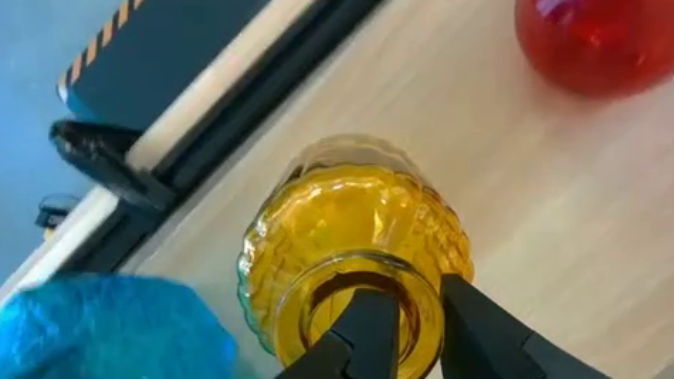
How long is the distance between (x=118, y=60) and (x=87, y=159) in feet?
3.689

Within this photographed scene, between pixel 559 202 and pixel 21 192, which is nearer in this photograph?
pixel 559 202

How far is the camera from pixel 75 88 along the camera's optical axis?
1.265 meters

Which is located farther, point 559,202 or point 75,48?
point 75,48

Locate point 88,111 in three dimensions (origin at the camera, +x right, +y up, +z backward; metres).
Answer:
(-0.633, 0.198, -1.250)

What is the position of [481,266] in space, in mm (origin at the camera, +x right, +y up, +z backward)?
(64, -34, -196)

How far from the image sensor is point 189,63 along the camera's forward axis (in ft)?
3.879

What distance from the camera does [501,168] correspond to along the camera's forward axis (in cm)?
19.4

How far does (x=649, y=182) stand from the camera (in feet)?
0.593

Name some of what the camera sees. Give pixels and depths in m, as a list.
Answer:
- small yellow vase [351, 260]: 0.097 m

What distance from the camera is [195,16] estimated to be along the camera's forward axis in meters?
1.188

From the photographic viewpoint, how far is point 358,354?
66 millimetres

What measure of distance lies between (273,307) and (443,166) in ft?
0.386

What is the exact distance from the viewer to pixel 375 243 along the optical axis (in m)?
0.103

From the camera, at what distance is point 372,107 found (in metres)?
0.206

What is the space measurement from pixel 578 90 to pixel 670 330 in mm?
111

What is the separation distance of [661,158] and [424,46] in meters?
0.111

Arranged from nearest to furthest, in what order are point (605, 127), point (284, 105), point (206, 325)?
point (605, 127), point (206, 325), point (284, 105)
